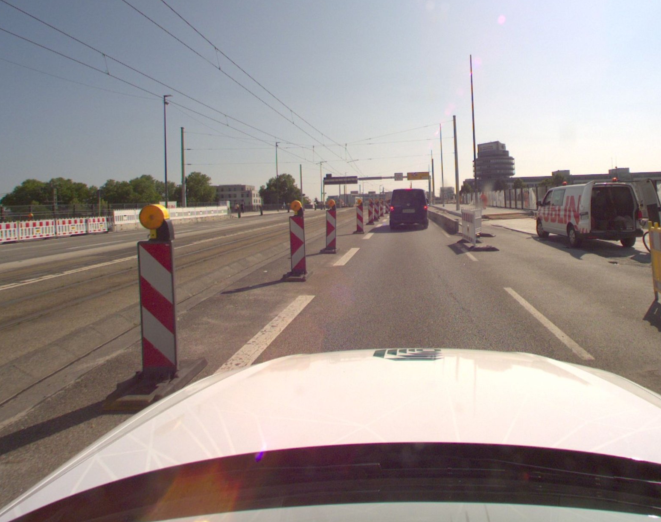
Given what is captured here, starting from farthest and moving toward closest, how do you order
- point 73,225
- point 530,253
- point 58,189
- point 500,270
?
1. point 58,189
2. point 73,225
3. point 530,253
4. point 500,270

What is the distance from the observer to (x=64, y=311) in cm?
625

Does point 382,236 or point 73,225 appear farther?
point 73,225

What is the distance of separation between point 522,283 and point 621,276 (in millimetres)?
1986

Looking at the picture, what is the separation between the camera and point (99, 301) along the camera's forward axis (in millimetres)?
6566

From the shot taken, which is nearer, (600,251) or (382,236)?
(600,251)

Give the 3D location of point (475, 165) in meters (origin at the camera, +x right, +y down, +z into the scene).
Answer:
(10.96, -6.97, 29.26)

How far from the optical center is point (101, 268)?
32.7 ft

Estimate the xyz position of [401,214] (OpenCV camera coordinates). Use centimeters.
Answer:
(337, -210, 1880)

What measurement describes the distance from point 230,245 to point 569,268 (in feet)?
32.7

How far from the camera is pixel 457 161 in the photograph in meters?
40.0

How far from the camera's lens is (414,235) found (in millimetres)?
16165

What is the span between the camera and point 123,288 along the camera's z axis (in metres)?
7.62

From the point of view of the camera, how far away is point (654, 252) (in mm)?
5222

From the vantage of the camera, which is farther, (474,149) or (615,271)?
(474,149)

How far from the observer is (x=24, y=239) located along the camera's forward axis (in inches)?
968

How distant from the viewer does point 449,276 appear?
7.62 m

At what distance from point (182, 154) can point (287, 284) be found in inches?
1637

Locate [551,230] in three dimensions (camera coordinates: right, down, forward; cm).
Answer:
(797, -96, 1379)

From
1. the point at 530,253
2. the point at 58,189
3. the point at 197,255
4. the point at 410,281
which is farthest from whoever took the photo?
the point at 58,189

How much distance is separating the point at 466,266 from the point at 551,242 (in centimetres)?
575

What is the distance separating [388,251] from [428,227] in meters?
9.34

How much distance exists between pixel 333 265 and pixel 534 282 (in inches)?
172
